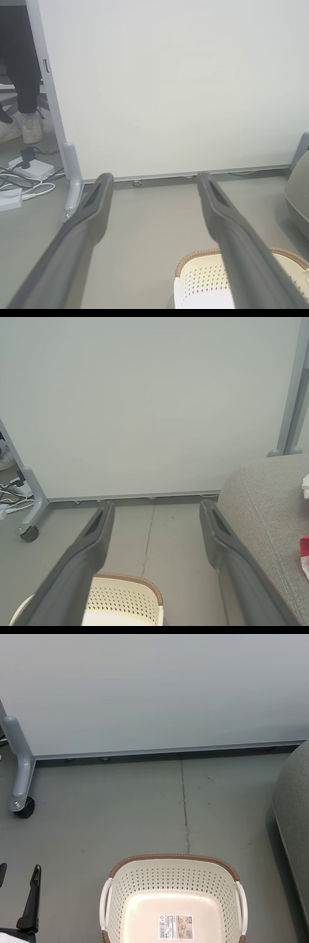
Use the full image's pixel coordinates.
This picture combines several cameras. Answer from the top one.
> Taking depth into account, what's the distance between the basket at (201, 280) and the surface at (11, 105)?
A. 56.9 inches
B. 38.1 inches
A.
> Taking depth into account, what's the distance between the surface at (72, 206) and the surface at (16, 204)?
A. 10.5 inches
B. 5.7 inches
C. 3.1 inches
A.
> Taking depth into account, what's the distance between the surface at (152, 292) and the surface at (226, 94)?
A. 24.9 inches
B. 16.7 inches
A.
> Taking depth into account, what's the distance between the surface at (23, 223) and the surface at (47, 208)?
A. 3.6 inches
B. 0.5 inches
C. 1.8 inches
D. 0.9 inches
A.
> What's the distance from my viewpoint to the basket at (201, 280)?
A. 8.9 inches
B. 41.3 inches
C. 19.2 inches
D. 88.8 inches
C.
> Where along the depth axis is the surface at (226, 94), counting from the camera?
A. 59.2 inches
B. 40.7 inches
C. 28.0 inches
C.
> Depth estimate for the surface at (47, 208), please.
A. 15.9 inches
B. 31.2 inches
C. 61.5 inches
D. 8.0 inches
B.
